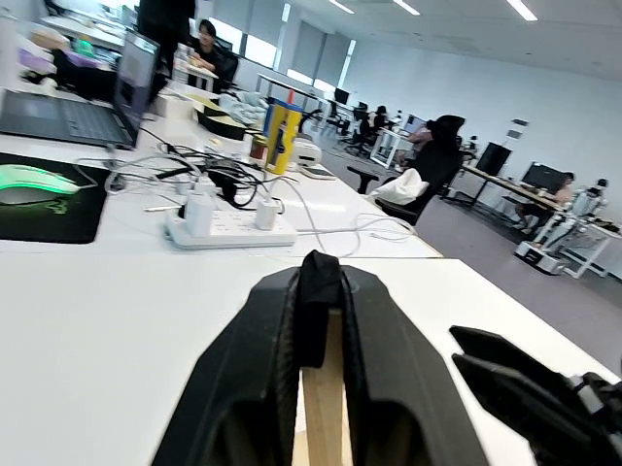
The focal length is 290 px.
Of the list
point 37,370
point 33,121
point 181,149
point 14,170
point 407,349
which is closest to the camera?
point 407,349

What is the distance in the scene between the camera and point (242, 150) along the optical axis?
104.4cm

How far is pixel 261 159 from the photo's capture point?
1.02 m

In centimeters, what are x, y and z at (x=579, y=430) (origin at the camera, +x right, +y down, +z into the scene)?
(13.5, 9.1, 14.9)

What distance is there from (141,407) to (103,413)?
2.7cm

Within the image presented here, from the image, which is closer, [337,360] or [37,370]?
[337,360]

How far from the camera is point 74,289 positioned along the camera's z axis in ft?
1.07

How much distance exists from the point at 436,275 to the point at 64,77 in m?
1.26

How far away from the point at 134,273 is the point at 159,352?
0.13m

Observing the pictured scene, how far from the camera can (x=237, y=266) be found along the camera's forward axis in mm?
461

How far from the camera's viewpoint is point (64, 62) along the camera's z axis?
909 millimetres

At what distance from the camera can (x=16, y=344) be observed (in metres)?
0.26

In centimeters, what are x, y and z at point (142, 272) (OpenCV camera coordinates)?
(-22.7, 2.3, 38.3)

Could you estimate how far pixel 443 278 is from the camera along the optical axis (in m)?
0.67

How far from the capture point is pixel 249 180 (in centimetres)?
81.1

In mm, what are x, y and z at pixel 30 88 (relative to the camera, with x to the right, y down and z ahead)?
(-803, -466, 809)

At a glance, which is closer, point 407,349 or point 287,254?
point 407,349

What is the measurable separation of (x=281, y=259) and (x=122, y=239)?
240mm

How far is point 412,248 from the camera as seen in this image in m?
0.77

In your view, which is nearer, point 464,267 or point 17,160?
point 17,160

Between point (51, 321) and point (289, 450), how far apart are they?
0.34 meters

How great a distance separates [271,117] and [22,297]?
0.76 m

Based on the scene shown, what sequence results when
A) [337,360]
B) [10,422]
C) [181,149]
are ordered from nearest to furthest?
[337,360], [10,422], [181,149]
